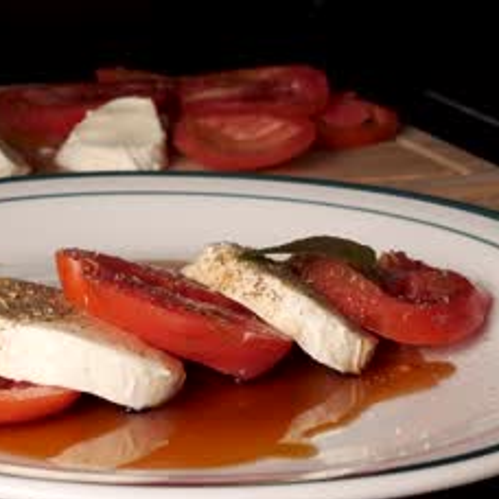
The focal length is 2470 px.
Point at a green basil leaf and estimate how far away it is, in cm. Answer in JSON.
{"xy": [329, 250], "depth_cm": 69.1}
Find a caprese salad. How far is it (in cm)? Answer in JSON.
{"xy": [143, 329], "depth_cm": 65.0}
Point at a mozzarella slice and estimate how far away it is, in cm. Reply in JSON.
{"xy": [49, 342], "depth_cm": 62.6}
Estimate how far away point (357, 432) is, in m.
0.641
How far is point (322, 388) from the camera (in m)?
0.674
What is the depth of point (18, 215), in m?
0.771
